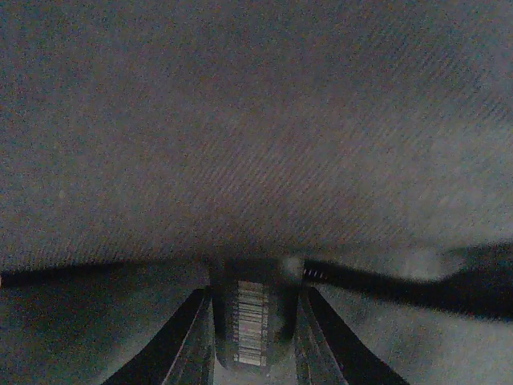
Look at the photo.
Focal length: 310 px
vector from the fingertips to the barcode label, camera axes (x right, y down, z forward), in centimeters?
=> -0.1, -0.6, -2.0
